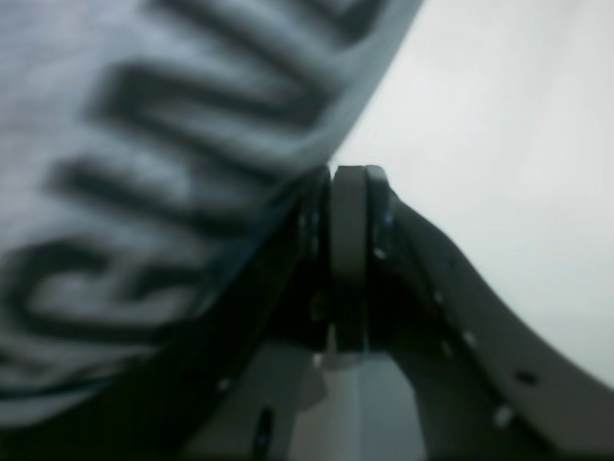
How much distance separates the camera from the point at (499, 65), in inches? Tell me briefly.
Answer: The point at (499, 65) lies at roughly 4.3 in from the camera.
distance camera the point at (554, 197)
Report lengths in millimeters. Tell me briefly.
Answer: The camera sees the point at (554, 197) at a depth of 114 mm.
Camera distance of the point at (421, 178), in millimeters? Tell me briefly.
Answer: The depth of the point at (421, 178) is 119 mm.
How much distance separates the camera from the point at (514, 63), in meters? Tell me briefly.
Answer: In camera coordinates, the point at (514, 63) has a depth of 0.109 m.
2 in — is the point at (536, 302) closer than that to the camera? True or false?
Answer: false
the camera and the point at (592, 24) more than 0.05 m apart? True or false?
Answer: true
